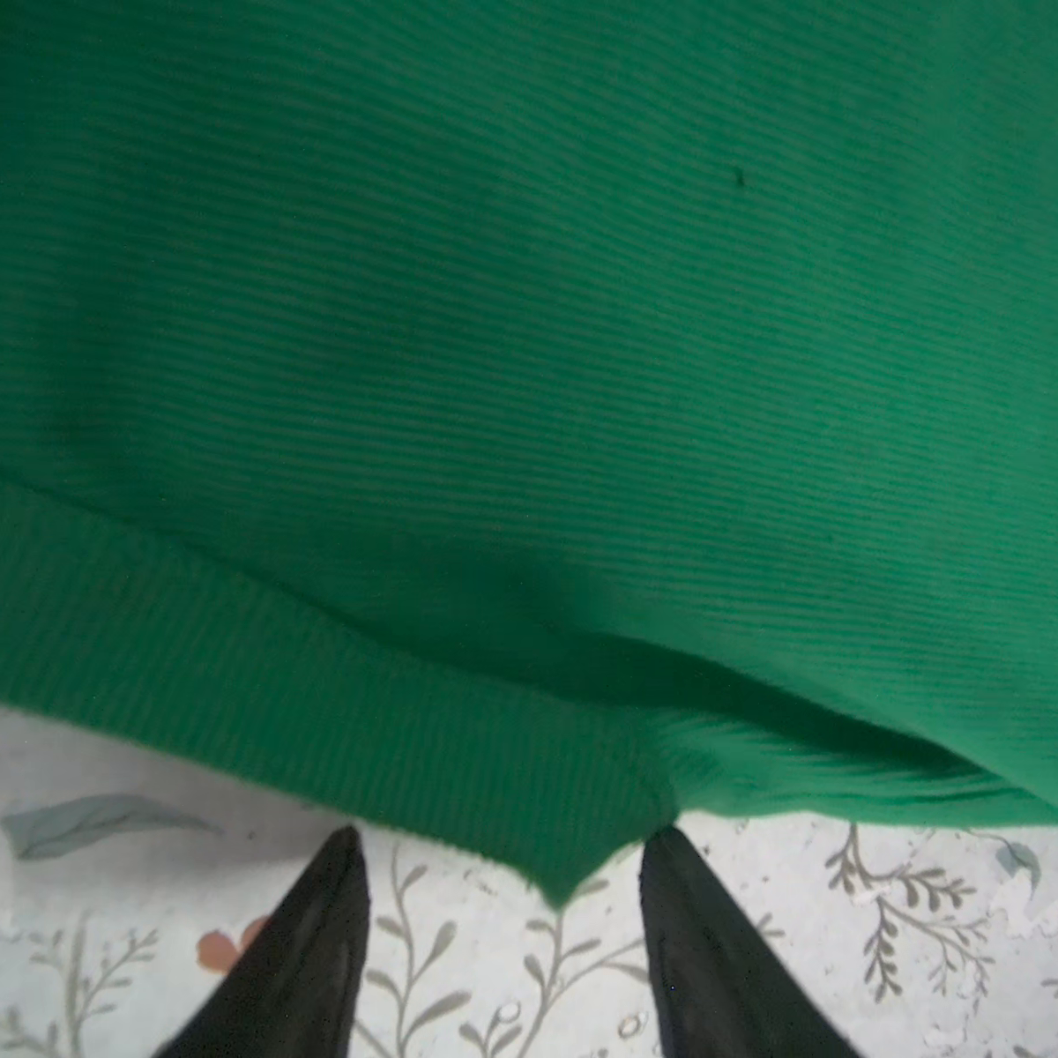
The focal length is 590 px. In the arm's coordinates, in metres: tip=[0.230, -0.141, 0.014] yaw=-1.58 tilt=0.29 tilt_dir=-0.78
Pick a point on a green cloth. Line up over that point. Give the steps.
Green cloth: at (540, 424)
Spot straight below the gripper: (498, 832)
Error right in the picture ~ 0.005 m
Error up in the picture ~ 0.064 m
Picture right, in the arm's axes = (cos(yaw), sin(yaw)) = (cos(-1.58), sin(-1.58)) = (-0.009, -1.000)
Picture up, in the arm's axes = (-sin(yaw), cos(yaw)) = (1.000, -0.009)
Move = error right * picture right + error up * picture up = 0.005 * (-0.009, -1.000) + 0.064 * (1.000, -0.009) = (0.064, -0.006) m
Target = tip + move = (0.230, -0.141) + (0.064, -0.006) = (0.294, -0.147) m
Length of the move = sqrt(0.064**2 + (-0.006)**2) = 0.064 m
Already lined up (within 0.02 m)? 0.064 >= 0.02, so no
